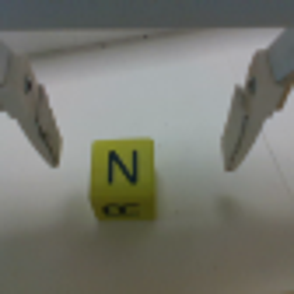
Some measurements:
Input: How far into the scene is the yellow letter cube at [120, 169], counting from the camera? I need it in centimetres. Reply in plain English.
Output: The depth is 19.2 cm.
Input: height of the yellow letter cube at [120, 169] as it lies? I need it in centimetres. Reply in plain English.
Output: It stands 3.3 cm high.
